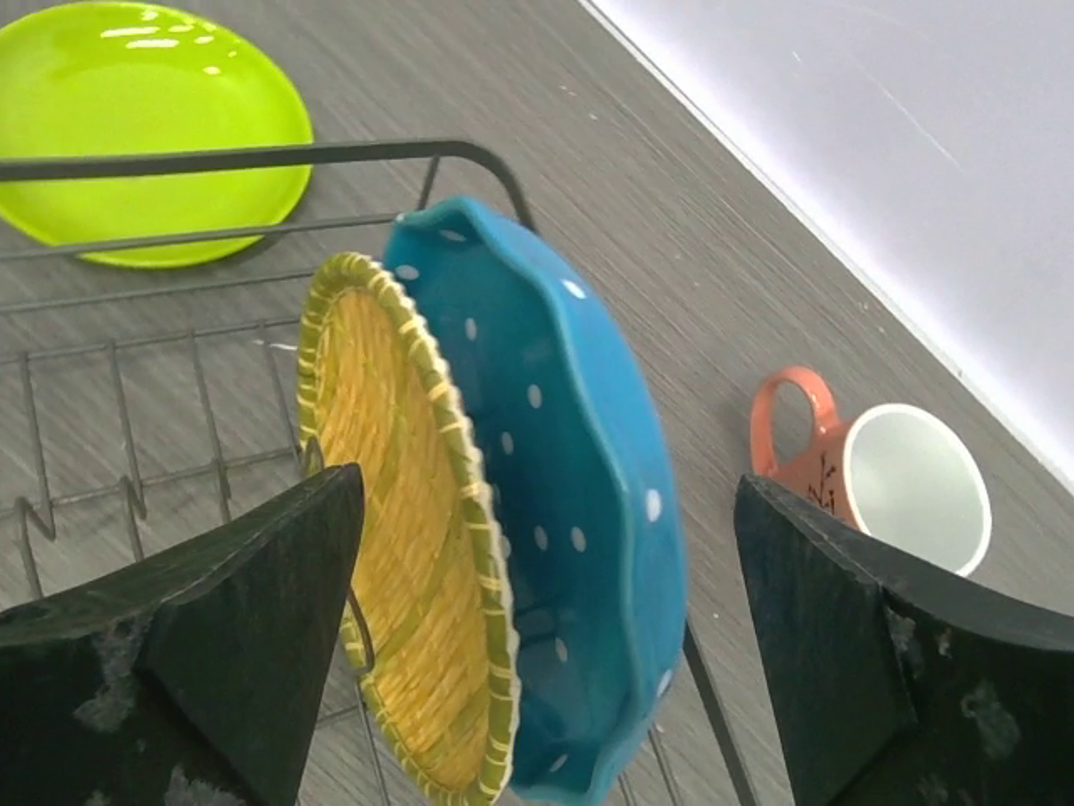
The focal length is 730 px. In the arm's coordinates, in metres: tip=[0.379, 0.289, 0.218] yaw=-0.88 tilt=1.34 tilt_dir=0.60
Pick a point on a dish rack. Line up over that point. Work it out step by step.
Dish rack: at (37, 462)
Going straight down, the gripper lands at: (512, 515)
Error right in the image ≈ -0.148 m
Error up in the image ≈ 0.053 m
Image right, in the arm's axes = (cos(yaw), sin(yaw)) = (cos(-0.88), sin(-0.88)) = (0.637, -0.771)
Image up, in the arm's axes = (-sin(yaw), cos(yaw)) = (0.771, 0.637)
Move = error right * image right + error up * image up = -0.148 * (0.637, -0.771) + 0.053 * (0.771, 0.637) = (-0.053, 0.148) m
New position = tip + move = (0.379, 0.289) + (-0.053, 0.148) = (0.326, 0.437) m
Length of the move = sqrt((-0.053)^2 + 0.148^2) = 0.157 m
Lined up to begin with (within 0.02 m)? 0.157 >= 0.02, so no
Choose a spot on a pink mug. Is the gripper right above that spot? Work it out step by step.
Pink mug: at (886, 471)
Going straight down, the gripper lands at: (512, 515)
Error right in the image ≈ 0.225 m
Error up in the image ≈ 0.076 m
Image right, in the arm's axes = (cos(yaw), sin(yaw)) = (cos(-0.88), sin(-0.88)) = (0.637, -0.771)
Image up, in the arm's axes = (-sin(yaw), cos(yaw)) = (0.771, 0.637)
Move = error right * image right + error up * image up = 0.225 * (0.637, -0.771) + 0.076 * (0.771, 0.637) = (0.202, -0.125) m
New position = tip + move = (0.379, 0.289) + (0.202, -0.125) = (0.581, 0.164) m
Length of the move = sqrt(0.202^2 + (-0.125)^2) = 0.238 m
Lined up (within 0.02 m)? 0.238 >= 0.02, so no
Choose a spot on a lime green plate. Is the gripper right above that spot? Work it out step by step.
Lime green plate: at (101, 79)
Going straight down, the gripper lands at: (512, 515)
Error right in the image ≈ -0.171 m
Error up in the image ≈ 0.247 m
Image right, in the arm's axes = (cos(yaw), sin(yaw)) = (cos(-0.88), sin(-0.88)) = (0.637, -0.771)
Image up, in the arm's axes = (-sin(yaw), cos(yaw)) = (0.771, 0.637)
Move = error right * image right + error up * image up = -0.171 * (0.637, -0.771) + 0.247 * (0.771, 0.637) = (0.082, 0.289) m
New position = tip + move = (0.379, 0.289) + (0.082, 0.289) = (0.461, 0.578) m
Length of the move = sqrt(0.082^2 + 0.289^2) = 0.300 m
Lined up (within 0.02 m)? 0.300 >= 0.02, so no
